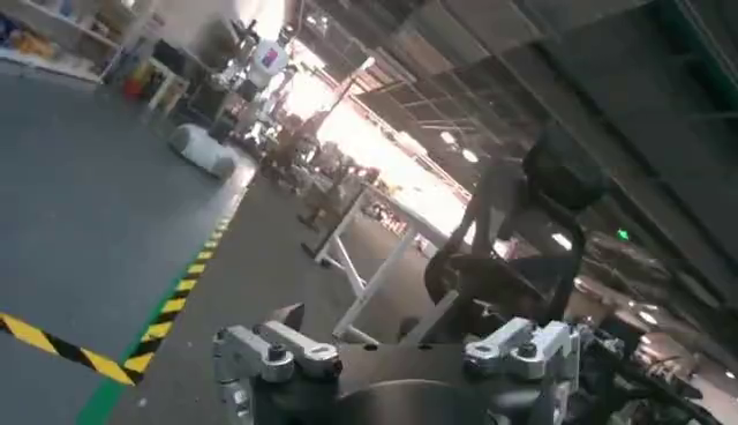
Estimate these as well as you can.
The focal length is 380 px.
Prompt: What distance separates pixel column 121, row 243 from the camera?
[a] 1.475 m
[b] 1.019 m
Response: a

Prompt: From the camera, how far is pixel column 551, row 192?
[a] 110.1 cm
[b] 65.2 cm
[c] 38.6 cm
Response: a

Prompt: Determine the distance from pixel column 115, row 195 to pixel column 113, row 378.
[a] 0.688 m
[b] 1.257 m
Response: b

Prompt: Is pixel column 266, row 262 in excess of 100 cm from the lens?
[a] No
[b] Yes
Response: b

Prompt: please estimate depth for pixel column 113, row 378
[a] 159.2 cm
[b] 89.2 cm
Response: b

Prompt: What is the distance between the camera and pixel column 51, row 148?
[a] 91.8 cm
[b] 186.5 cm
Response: b

